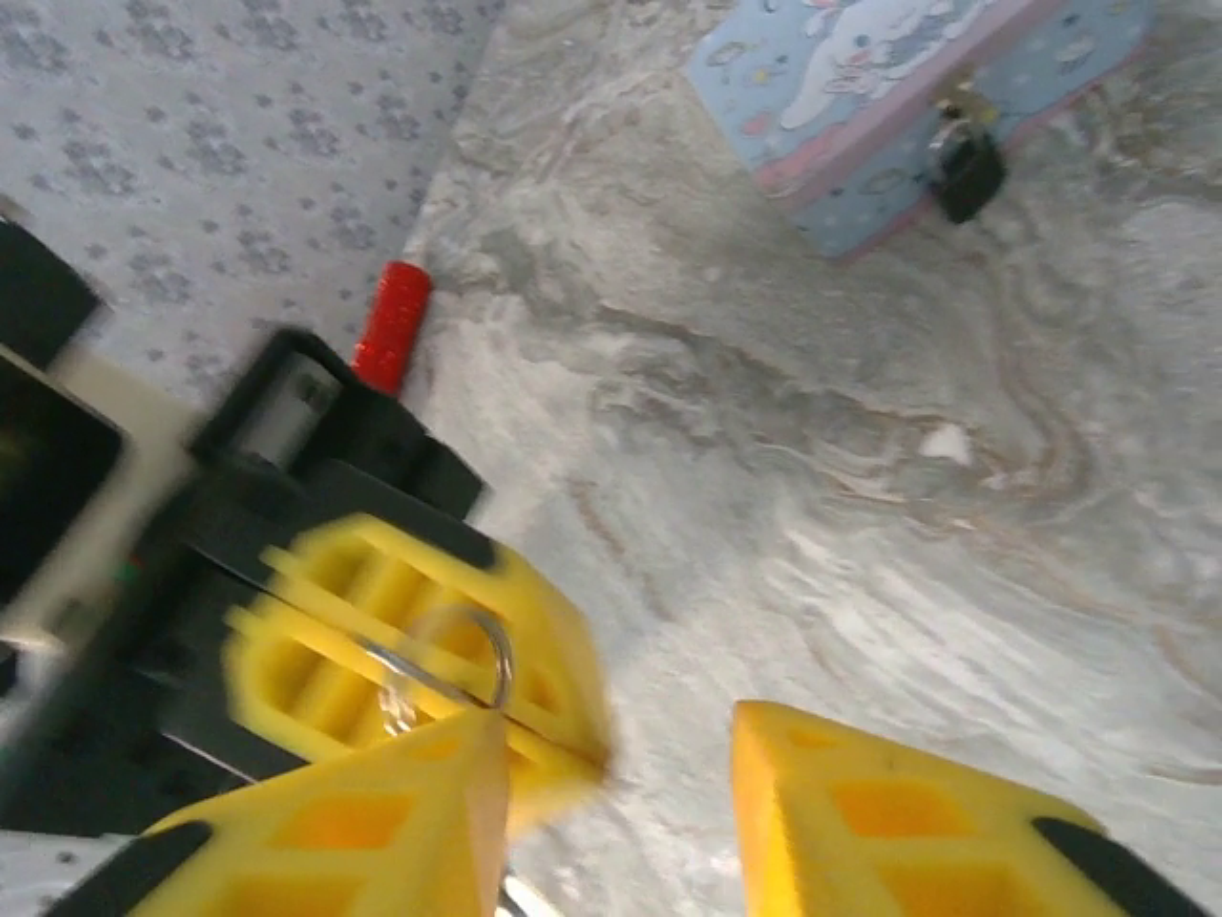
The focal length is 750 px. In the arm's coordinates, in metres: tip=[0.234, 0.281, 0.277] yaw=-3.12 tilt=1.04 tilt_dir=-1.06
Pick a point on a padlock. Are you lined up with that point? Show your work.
Padlock: pixel (963, 167)
Where the gripper would land if it went straight down: (1051, 769)
Error right in the picture ≈ 0.029 m, after correcting for the viewing angle (in raw pixels, the point is left of the landing spot)
Error up in the picture ≈ 0.252 m
Picture right, in the arm's axes = (cos(yaw), sin(yaw)) = (cos(-3.12), sin(-3.12)) = (-1.000, -0.022)
Picture up, in the arm's axes = (-sin(yaw), cos(yaw)) = (0.022, -1.000)
Move = error right × picture right + error up × picture up = 0.029 × (-1.000, -0.022) + 0.252 × (0.022, -1.000) = (-0.023, -0.253) m
Target = tip + move = (0.234, 0.281) + (-0.023, -0.253) = (0.211, 0.028) m
Distance to move = √((-0.023)² + (-0.253)²) = 0.254 m
Lined up (within 0.02 m)? 0.254 ≥ 0.02, so no
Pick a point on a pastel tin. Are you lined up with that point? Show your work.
Pastel tin: pixel (896, 86)
Where the gripper would land if it went straight down: (1051, 769)
Error right in the picture ≈ 0.019 m, after correcting for the viewing angle (in raw pixels, the point is left of the landing spot)
Error up in the picture ≈ 0.268 m
Picture right, in the arm's axes = (cos(yaw), sin(yaw)) = (cos(-3.12), sin(-3.12)) = (-1.000, -0.022)
Picture up, in the arm's axes = (-sin(yaw), cos(yaw)) = (0.022, -1.000)
Move = error right × picture right + error up × picture up = 0.019 × (-1.000, -0.022) + 0.268 × (0.022, -1.000) = (-0.013, -0.268) m
Target = tip + move = (0.234, 0.281) + (-0.013, -0.268) = (0.221, 0.013) m
Distance to move = √((-0.013)² + (-0.268)²) = 0.268 m
Lined up (within 0.02 m)? 0.268 ≥ 0.02, so no
